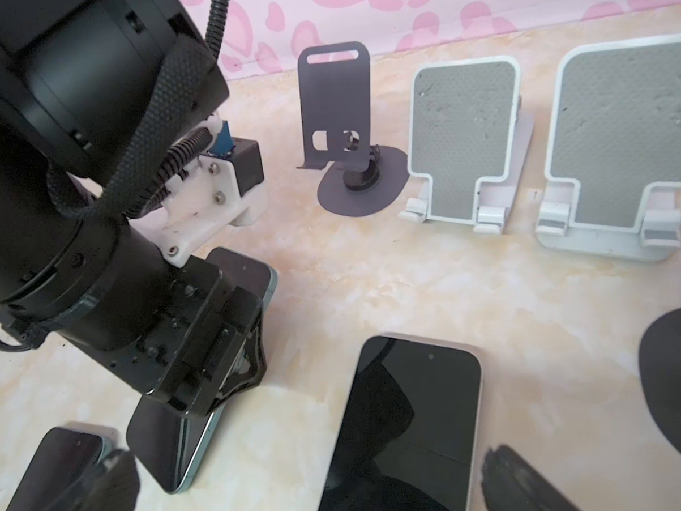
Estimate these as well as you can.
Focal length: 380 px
where's the dark phone stand at pixel (x=335, y=111) from the tool tip, lateral vertical and depth
Answer: Right: 0.8 inches, then up: 1.9 inches, then forward: 9.3 inches
sideways move needed to align with the white-edged phone at pixel (x=405, y=441)?
Answer: Right: 2.0 inches
What is the distance between the camera and the white-edged phone at pixel (x=405, y=441)?
Answer: 8.0 inches
